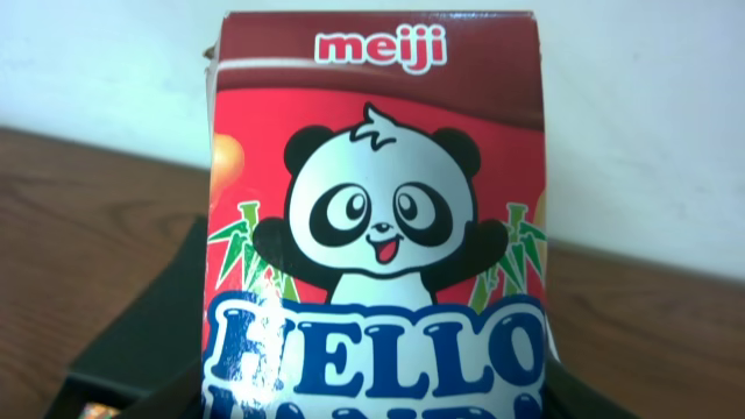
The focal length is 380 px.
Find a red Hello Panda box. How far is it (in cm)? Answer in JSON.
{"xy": [376, 281], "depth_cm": 6.7}
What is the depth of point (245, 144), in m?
0.069
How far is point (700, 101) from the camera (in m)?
0.381
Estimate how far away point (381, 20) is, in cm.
7.2
